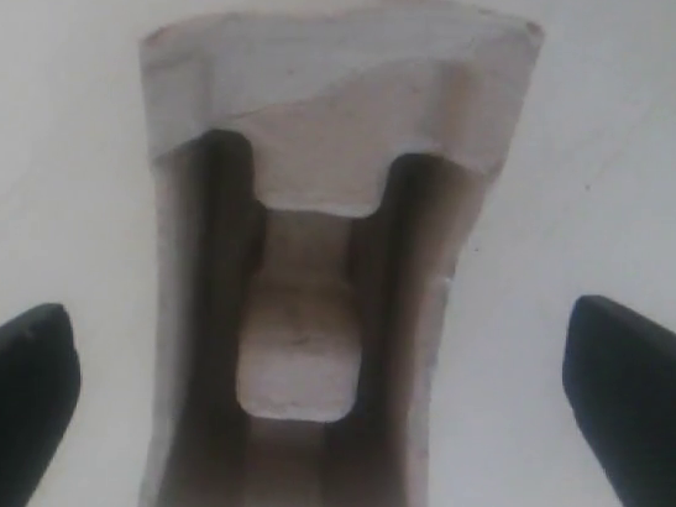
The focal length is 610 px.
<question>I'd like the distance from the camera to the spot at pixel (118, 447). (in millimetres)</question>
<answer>198 millimetres.</answer>
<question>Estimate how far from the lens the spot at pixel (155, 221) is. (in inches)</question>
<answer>7 inches.</answer>
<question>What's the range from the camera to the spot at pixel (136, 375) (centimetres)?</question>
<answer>19 centimetres.</answer>
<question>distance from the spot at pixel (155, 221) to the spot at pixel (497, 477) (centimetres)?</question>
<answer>14 centimetres.</answer>
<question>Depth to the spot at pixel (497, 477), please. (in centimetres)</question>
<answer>21 centimetres.</answer>
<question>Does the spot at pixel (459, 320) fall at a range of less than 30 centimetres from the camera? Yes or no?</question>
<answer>Yes.</answer>
